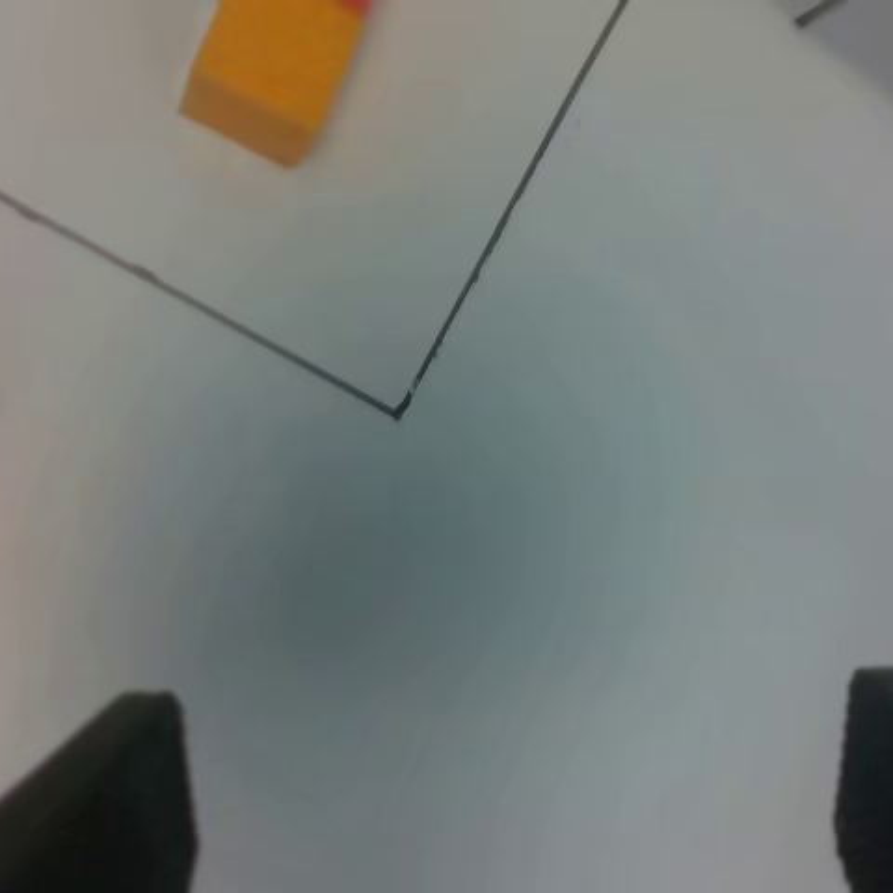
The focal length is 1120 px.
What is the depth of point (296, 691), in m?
0.36
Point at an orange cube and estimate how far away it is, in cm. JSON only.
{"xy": [272, 60], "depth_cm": 34.8}
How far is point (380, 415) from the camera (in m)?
0.38
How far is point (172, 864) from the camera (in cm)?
11.2
